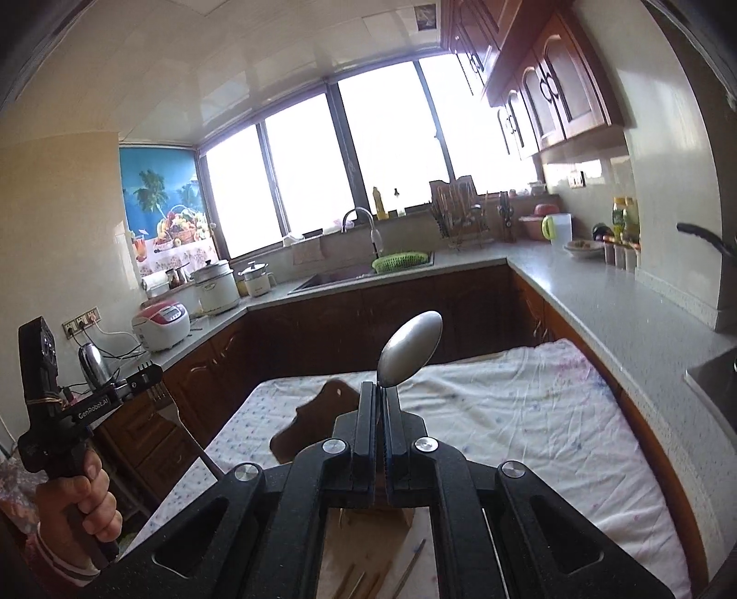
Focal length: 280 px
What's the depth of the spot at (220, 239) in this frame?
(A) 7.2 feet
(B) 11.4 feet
A

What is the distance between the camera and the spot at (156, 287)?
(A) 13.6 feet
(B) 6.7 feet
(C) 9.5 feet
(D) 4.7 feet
D

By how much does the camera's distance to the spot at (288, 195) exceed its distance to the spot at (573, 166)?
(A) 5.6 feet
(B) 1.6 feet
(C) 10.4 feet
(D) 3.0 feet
D

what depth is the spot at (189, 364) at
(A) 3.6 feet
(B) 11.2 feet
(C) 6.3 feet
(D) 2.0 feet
A

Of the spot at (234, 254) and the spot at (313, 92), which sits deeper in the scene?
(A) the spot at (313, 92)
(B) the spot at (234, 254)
B

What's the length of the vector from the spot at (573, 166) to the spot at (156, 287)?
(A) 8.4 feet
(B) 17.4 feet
A

